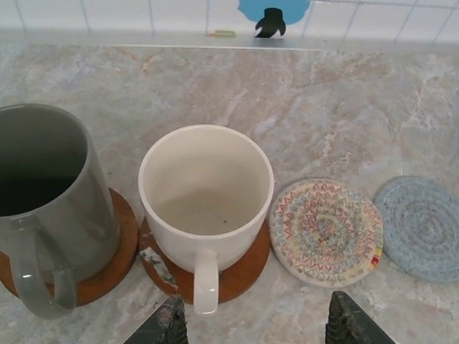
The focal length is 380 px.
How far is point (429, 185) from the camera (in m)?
0.385
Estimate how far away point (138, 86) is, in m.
0.418
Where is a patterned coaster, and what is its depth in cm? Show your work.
Pixel: (325, 226)
Edge pixels: (270, 233), (382, 233)
Apparent size = 382 - 270 = 112 px
Actual size ≈ 10.1 cm
Depth = focal length · actual size / apparent size = 380 · 10.1 / 112 = 34.3 cm
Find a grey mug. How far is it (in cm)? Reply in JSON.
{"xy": [22, 176], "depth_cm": 26.5}
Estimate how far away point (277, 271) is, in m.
0.325
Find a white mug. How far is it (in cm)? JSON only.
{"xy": [206, 178], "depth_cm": 28.8}
